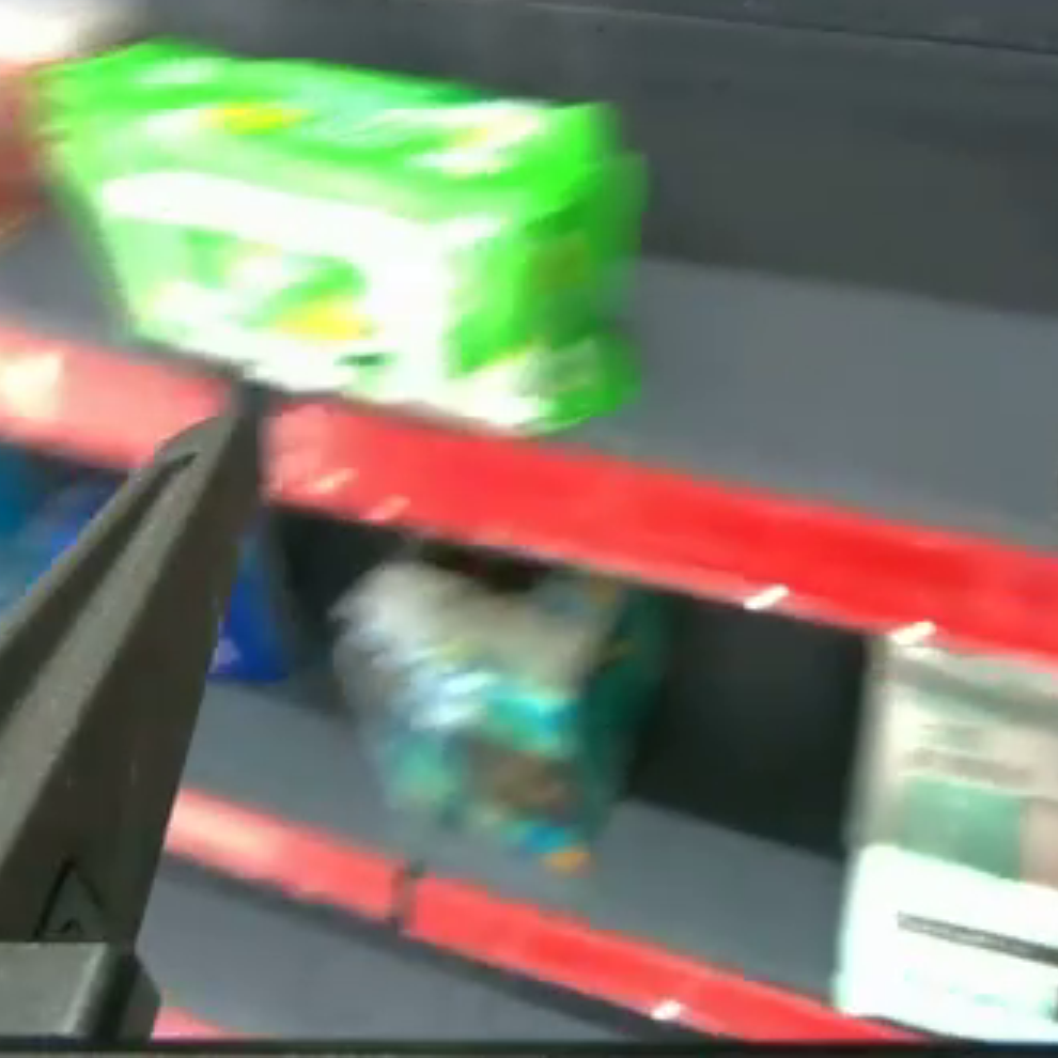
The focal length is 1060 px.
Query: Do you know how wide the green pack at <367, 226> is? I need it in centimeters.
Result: Around 11.5 cm.
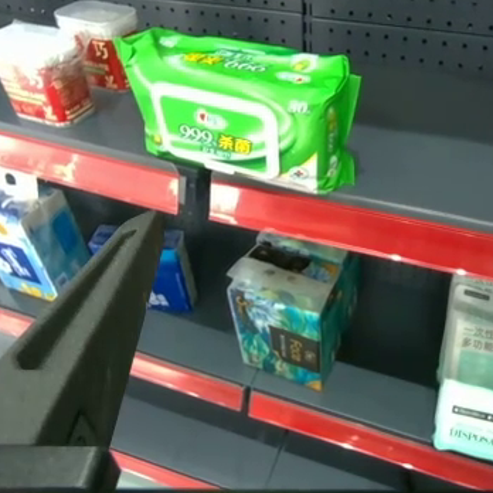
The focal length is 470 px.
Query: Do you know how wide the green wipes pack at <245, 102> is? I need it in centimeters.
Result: Around 11.2 cm.
